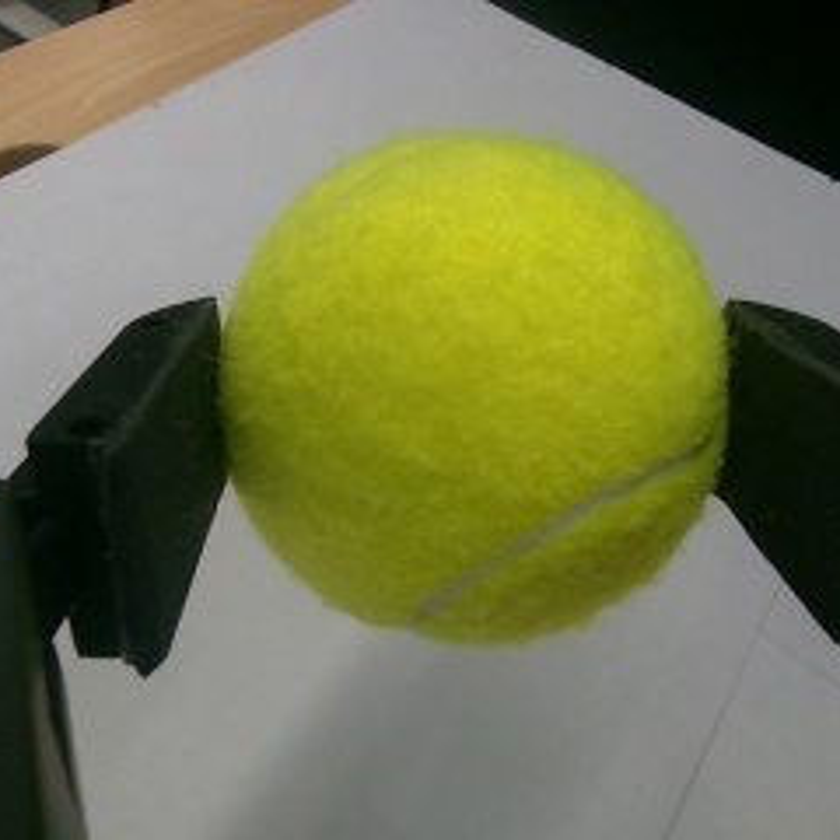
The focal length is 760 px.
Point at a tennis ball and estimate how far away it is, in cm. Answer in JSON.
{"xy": [474, 369], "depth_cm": 8.7}
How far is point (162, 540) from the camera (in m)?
0.09
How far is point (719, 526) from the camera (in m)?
0.24
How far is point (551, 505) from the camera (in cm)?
9.0
